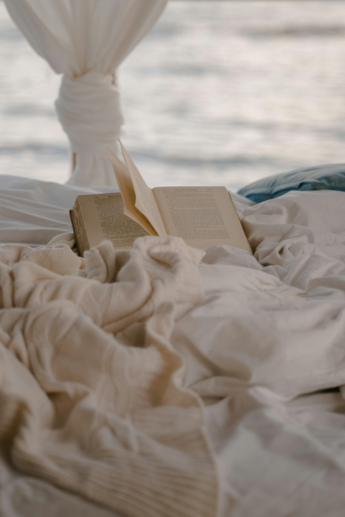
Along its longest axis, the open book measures 256 mm.
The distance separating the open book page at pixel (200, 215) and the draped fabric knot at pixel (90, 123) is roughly 635 mm.
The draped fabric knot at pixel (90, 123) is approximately 139 mm in width.
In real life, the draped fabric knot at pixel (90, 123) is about 260 mm long.
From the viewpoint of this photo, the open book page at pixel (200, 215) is 1109 mm away.
